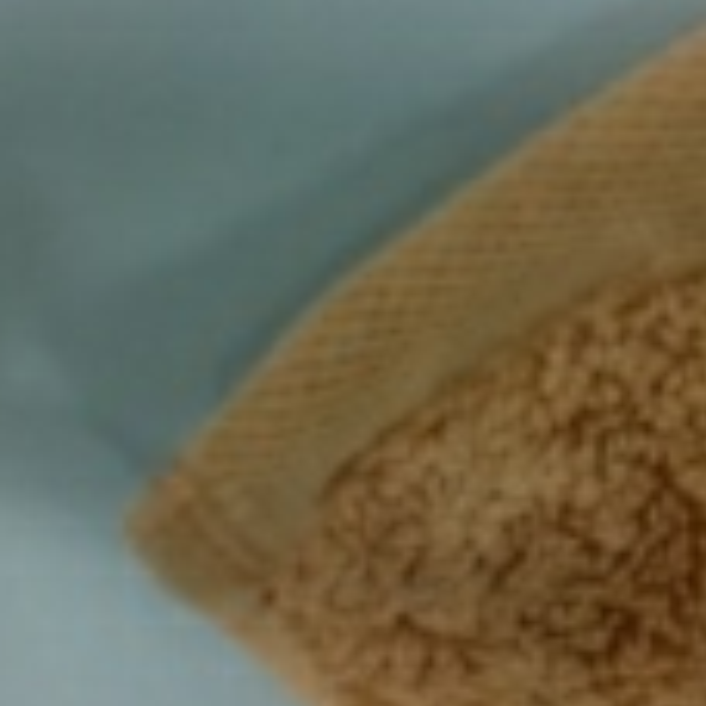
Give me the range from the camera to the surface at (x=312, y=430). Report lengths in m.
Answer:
0.070
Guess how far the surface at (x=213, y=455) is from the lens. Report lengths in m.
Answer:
0.067
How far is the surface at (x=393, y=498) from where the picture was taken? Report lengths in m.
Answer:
0.075
